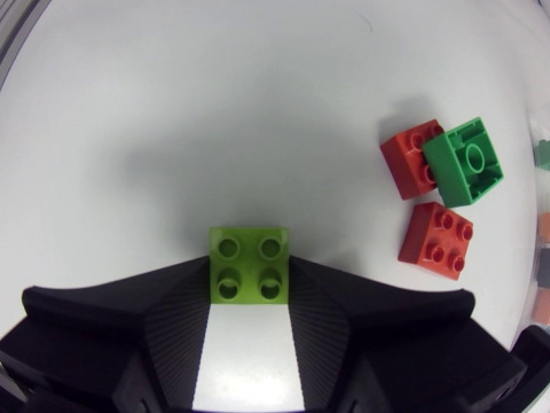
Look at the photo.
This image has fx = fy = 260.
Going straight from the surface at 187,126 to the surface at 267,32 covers 7.7 cm.
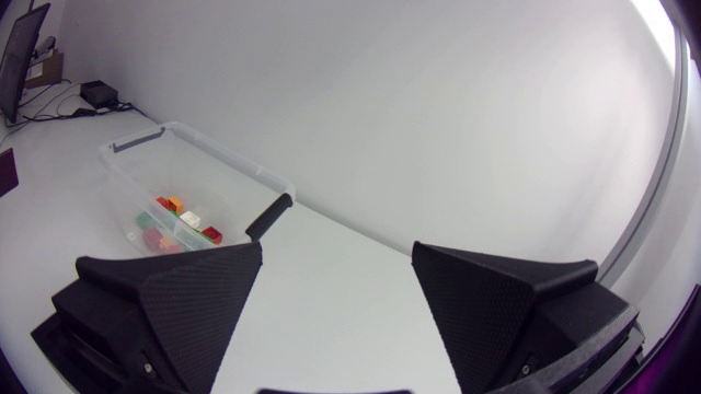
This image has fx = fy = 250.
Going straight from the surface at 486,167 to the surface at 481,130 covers 9.3 cm.
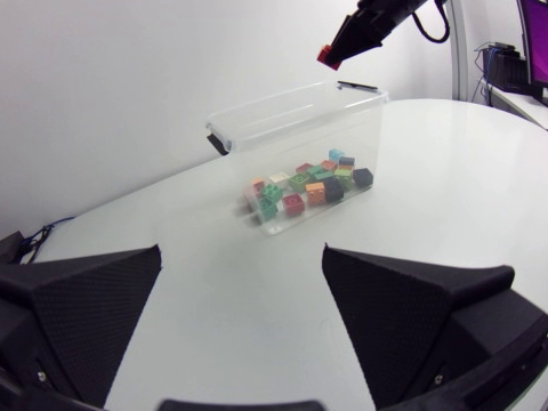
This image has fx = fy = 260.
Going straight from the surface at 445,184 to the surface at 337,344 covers 37.3 cm.
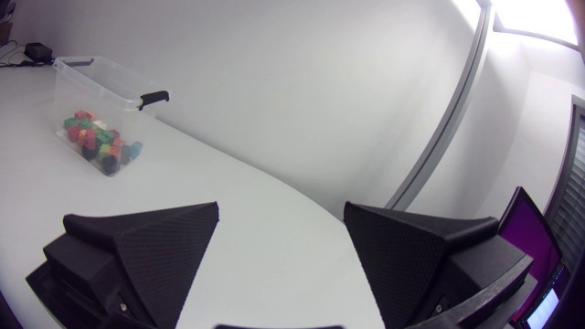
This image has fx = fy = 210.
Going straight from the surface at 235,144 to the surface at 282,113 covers 20.3 cm.
